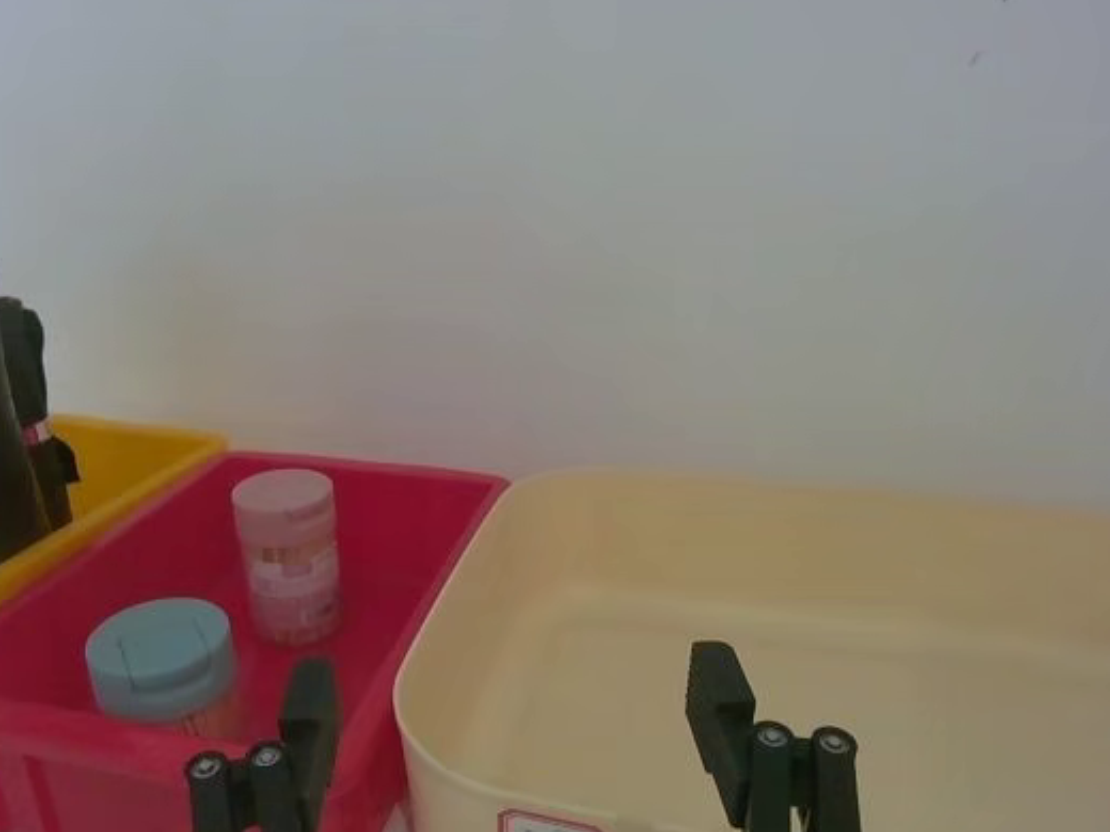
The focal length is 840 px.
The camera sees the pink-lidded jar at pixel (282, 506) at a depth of 40 centimeters.
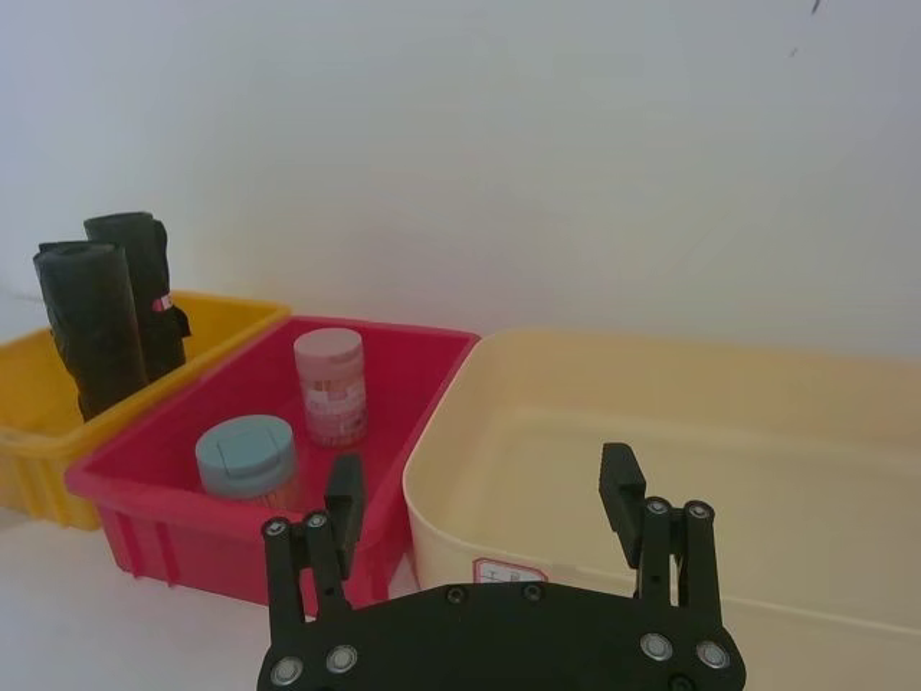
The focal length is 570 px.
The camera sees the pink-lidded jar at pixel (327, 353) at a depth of 40 centimeters.
